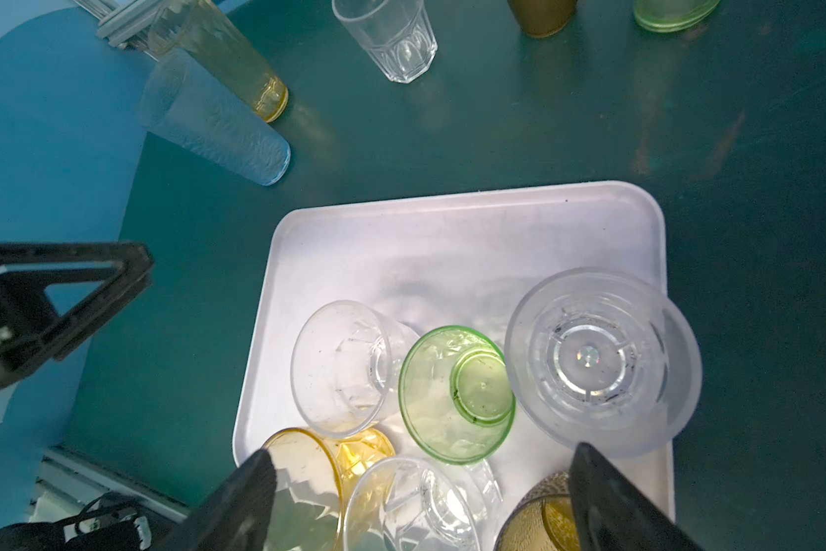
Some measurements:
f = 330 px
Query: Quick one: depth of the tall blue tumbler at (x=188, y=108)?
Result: 325 mm from the camera.
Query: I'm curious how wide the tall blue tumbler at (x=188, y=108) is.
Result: 74 mm wide.
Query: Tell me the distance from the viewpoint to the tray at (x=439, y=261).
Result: 309 mm, roughly.
